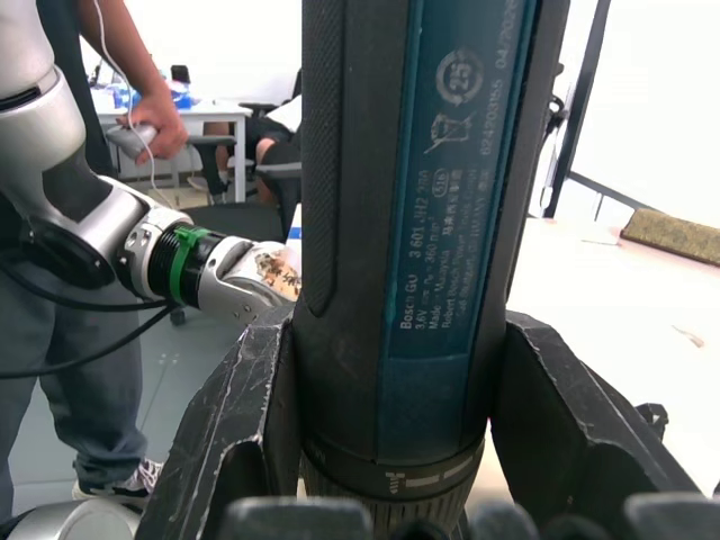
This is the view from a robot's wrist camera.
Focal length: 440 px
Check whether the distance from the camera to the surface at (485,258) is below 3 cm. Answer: no
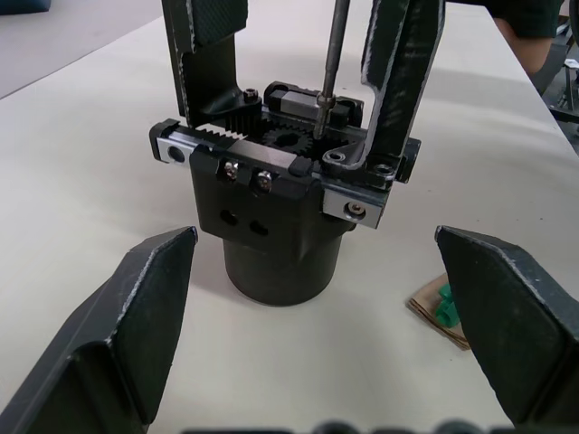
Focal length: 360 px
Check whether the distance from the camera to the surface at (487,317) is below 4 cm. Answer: no
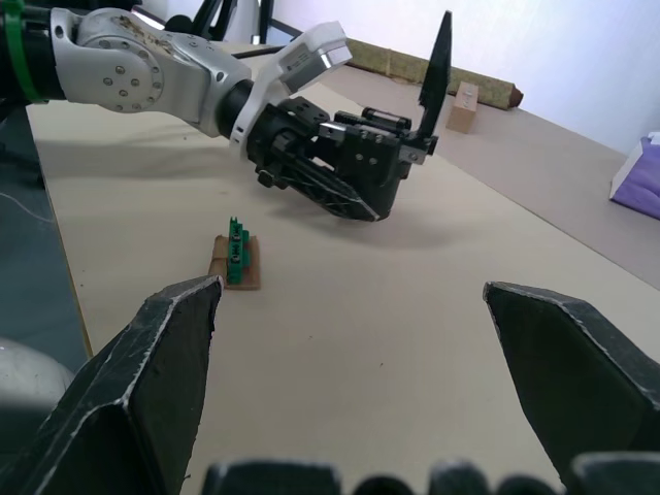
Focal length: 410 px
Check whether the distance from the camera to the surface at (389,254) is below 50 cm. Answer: yes
